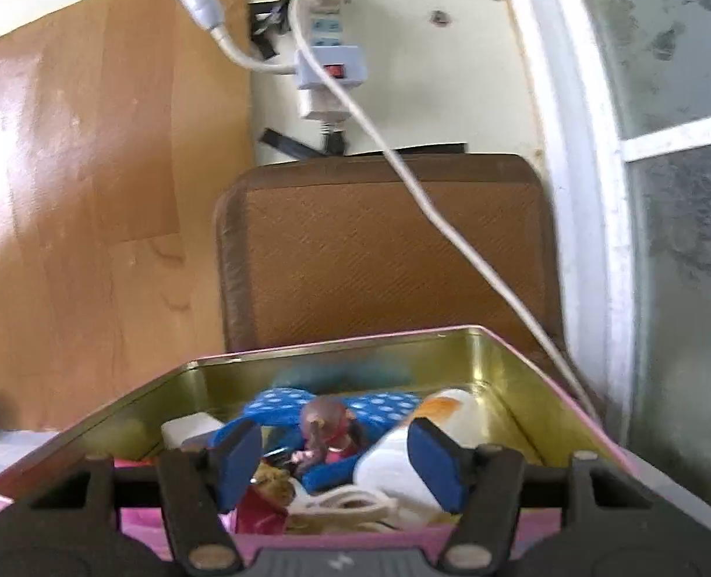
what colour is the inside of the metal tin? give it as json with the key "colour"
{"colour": "gold"}
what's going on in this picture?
a gripper is held over an open metal tin full of odds and ends, with a brown padded panel, some plugs and cables, and a frosted glass pane behind it.
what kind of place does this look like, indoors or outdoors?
indoors, in a room
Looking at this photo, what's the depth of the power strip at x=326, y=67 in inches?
14.6
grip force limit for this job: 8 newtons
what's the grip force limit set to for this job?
the grip force limit is 8 newtons.
